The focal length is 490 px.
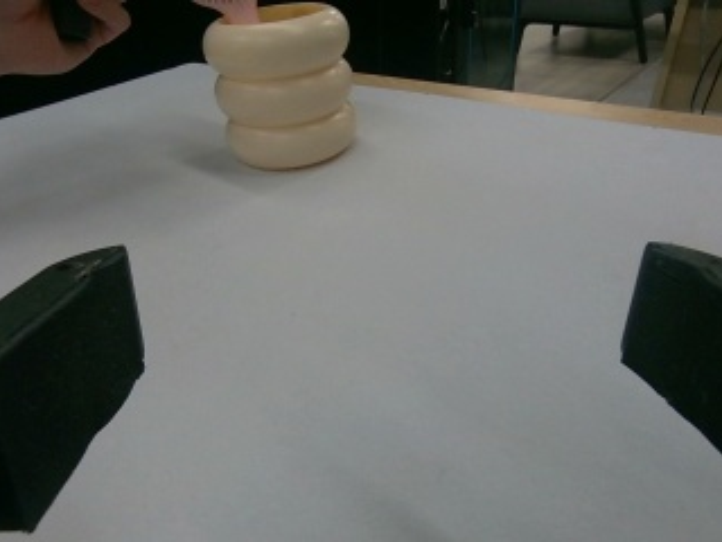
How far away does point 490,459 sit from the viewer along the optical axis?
161mm

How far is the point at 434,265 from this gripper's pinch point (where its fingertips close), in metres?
0.143

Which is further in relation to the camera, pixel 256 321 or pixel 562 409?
pixel 256 321

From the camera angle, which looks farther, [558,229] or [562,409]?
[558,229]

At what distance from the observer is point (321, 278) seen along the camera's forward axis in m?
0.251

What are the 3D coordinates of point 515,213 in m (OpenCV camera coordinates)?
(0.089, -0.033, 0.287)

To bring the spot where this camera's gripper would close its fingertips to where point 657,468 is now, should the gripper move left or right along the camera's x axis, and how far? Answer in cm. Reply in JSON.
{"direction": "right", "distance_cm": 8.6}

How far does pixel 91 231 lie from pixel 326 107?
177mm

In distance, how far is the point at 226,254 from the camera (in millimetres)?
277

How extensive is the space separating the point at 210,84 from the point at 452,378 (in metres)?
0.530

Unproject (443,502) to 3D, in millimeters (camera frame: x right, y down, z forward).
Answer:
(25, 71, 150)

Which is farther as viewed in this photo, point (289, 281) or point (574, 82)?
point (574, 82)

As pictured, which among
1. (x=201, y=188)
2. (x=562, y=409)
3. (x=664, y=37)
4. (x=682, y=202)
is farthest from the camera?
(x=664, y=37)

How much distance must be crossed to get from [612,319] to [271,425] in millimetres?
146

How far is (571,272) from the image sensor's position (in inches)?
9.37

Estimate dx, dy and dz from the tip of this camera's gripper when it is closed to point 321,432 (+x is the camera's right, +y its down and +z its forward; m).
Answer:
(-0.020, 0.051, 0.062)

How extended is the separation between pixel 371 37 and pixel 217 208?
48.58 inches

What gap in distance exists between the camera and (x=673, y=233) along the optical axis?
0.840 ft

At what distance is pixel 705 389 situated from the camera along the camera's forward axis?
0.075 m

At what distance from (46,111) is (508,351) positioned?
1.971 feet

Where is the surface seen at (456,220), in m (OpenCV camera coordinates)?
(0.055, -0.029, 0.287)

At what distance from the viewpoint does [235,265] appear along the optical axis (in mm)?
266

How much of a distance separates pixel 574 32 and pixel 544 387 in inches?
164.90

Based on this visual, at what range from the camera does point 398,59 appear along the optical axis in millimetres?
1472

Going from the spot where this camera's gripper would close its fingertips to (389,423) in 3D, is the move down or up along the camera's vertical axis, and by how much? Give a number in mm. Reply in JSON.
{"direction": "down", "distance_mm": 48}

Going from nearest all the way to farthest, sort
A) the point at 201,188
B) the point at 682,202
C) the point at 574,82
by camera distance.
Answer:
the point at 682,202
the point at 201,188
the point at 574,82

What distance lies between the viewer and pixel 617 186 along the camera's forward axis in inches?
11.91
